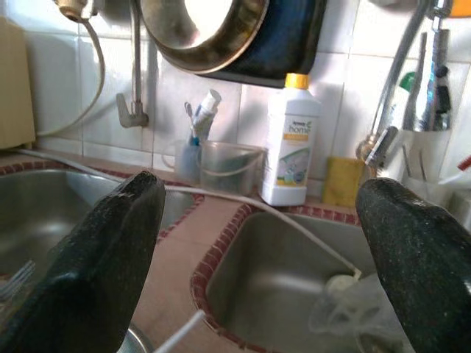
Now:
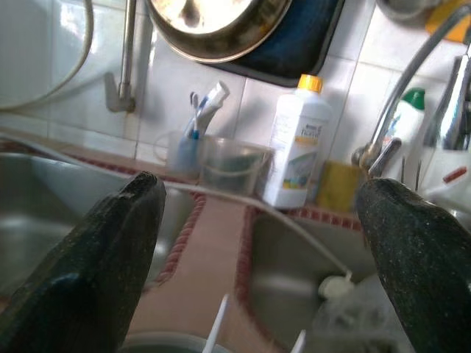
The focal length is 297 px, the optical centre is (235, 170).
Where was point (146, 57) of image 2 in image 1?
[154, 77]
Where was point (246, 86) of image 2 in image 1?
[243, 91]
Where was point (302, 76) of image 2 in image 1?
[288, 75]
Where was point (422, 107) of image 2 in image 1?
hidden
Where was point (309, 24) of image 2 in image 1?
[290, 25]
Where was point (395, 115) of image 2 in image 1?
[393, 103]
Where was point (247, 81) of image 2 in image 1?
[243, 86]
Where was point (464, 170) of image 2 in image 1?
out of view
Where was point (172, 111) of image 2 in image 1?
[179, 122]
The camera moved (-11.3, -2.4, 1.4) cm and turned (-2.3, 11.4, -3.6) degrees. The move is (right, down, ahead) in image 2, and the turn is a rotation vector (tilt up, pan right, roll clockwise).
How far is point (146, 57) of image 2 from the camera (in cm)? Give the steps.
Match in image 1: (154, 77)
Lens distortion: small
With the camera's turn undone = (154, 77) rotated by (2.3, -11.4, 3.6) degrees = (91, 48)
Disparity in x = 91 − 146 = -55 px
Pixels from centre = 91 − 235 = -144 px
Depth = (focal length × move right − pixels from centre × move ahead) ÷ disparity = (297 × (-11.3) − (-144) × 1.4) ÷ (-55) = (-3356.1 − (-201.6)) ÷ (-55) = -3154.5 ÷ (-55) = 57.4 cm
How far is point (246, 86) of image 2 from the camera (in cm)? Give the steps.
Match in image 1: (243, 91)
Lens distortion: small
With the camera's turn undone = (243, 91) rotated by (2.3, -11.4, 3.6) degrees = (189, 76)
Disparity in x = 189 − 246 = -57 px
Pixels from centre = 189 − 235 = -46 px
Depth = (focal length × move right − pixels from centre × move ahead) ÷ disparity = (297 × (-11.3) − (-46) × 1.4) ÷ (-57) = (-3356.1 − (-64.4)) ÷ (-57) = -3291.7 ÷ (-57) = 57.7 cm
